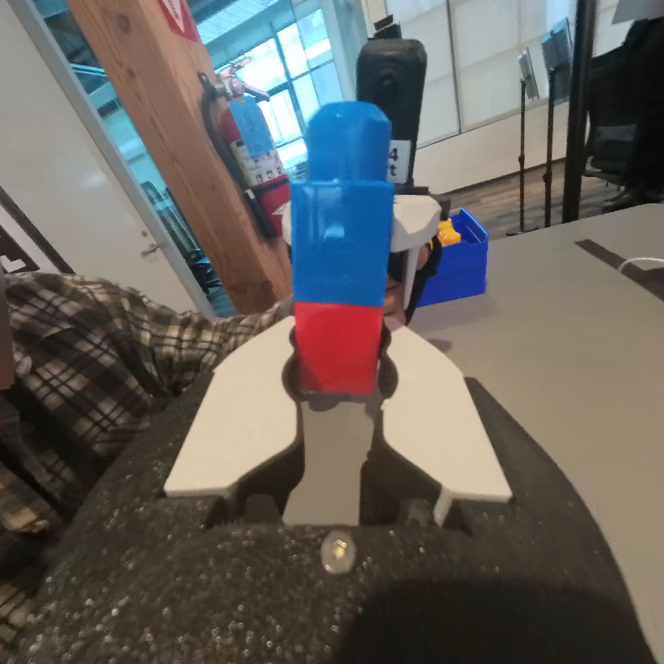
<question>Is the spot at pixel (652, 571) nearer to the point the photo was taken from than the spot at pixel (283, 194)? Write 1 for yes and 0 for no.</question>
<answer>1</answer>
<question>how far away is the spot at pixel (122, 509) from the camera in this shot</question>
<answer>5.8 cm</answer>
<question>quick q: the spot at pixel (568, 237) farther from cam than the spot at pixel (507, 505)? Write 1 for yes and 0 for no.</question>
<answer>1</answer>
<question>ok so the spot at pixel (9, 587) and the spot at pixel (327, 2), which one is further away from the camera in this shot</question>
<answer>the spot at pixel (327, 2)</answer>
<question>Taking depth into account, what's the distance between the spot at pixel (9, 587) and the spot at pixel (652, 571)?</question>
<answer>48.2 cm</answer>
